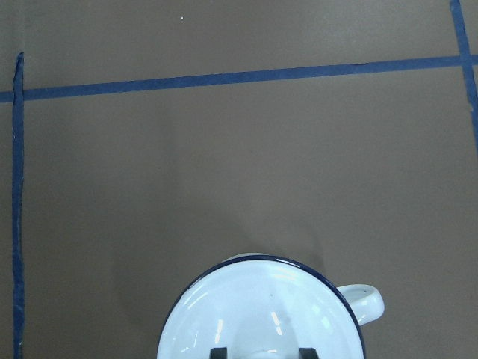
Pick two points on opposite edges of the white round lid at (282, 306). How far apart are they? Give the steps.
Actual span ≈ 13.5 cm
Edges: (172, 306), (384, 306)
Span in the image = 384 - 172 = 212 px
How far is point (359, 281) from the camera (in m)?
0.284
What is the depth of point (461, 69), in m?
0.305
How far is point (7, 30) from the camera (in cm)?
31.0
